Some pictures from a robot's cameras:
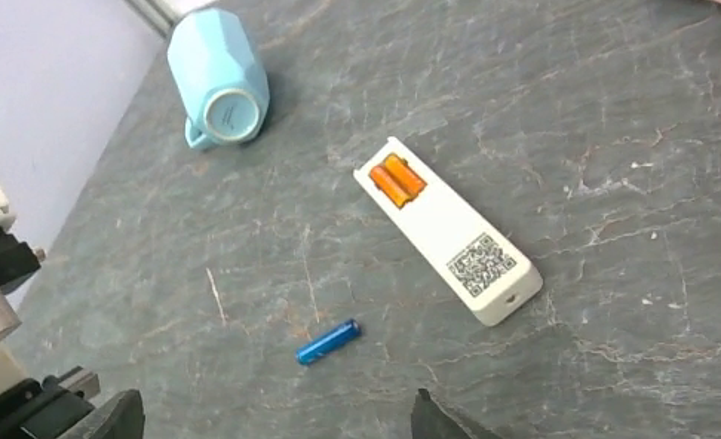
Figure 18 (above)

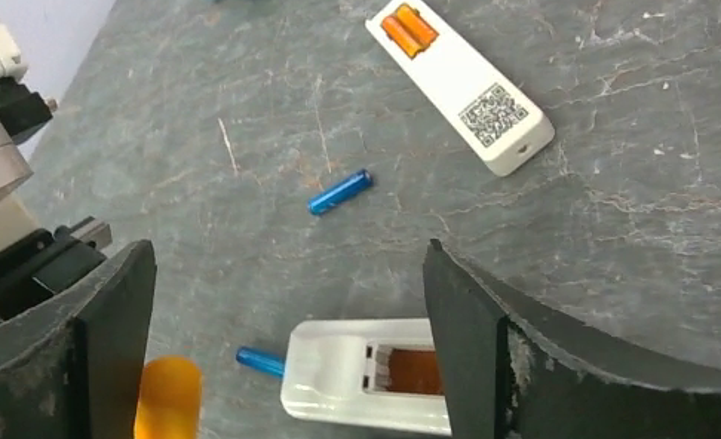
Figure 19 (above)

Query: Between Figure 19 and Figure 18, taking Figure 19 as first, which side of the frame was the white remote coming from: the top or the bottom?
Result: the top
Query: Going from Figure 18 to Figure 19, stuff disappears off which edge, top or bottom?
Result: top
